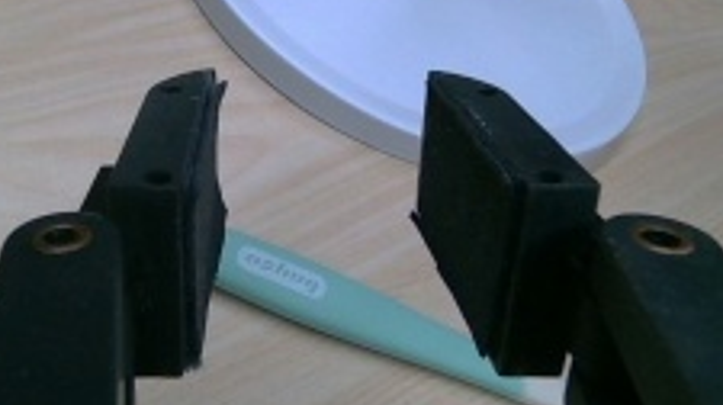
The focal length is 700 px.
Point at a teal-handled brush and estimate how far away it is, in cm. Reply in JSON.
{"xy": [277, 281], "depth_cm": 17.7}
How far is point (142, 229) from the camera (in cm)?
7.9
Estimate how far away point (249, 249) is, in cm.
17.9
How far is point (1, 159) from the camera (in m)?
0.183
